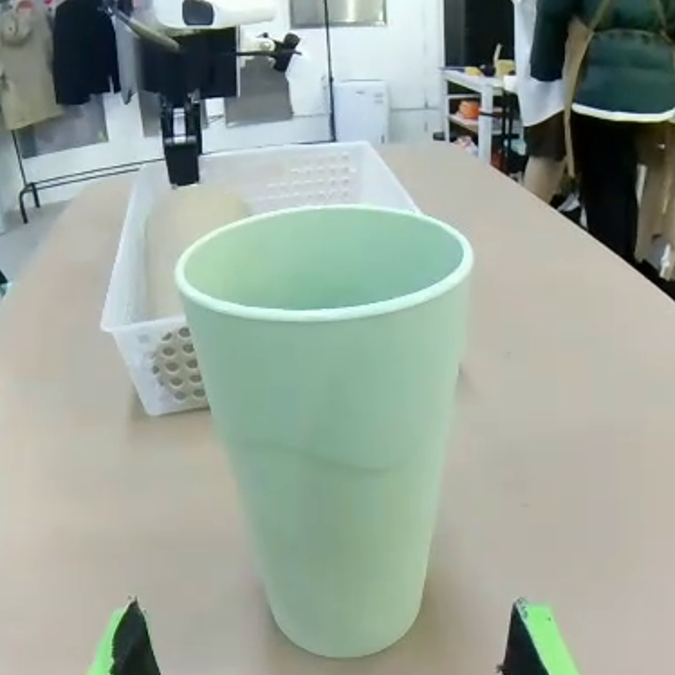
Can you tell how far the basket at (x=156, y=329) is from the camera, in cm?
Roughly 35.0 centimeters.
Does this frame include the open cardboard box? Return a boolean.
False
